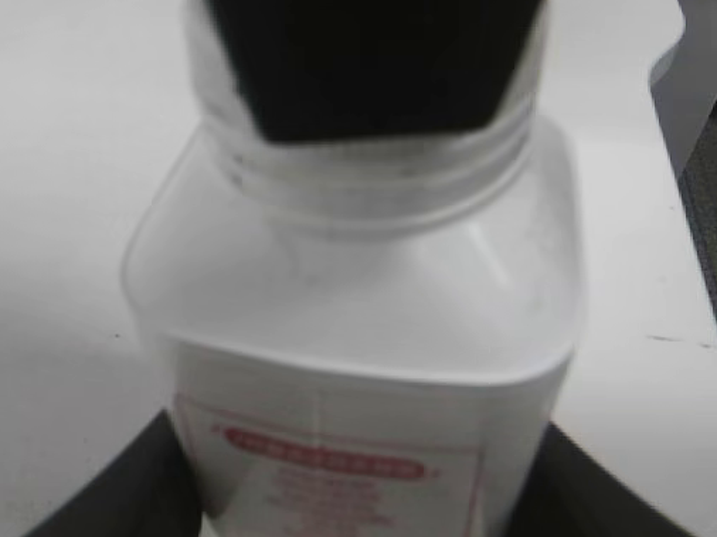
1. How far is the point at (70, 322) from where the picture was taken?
~18.4 cm
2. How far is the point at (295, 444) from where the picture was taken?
~8.6 cm
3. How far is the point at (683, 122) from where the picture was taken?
~60.9 cm
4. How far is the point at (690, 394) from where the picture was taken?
~17.6 cm
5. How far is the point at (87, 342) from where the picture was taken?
~17.9 cm
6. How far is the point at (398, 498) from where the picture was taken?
~9.0 cm
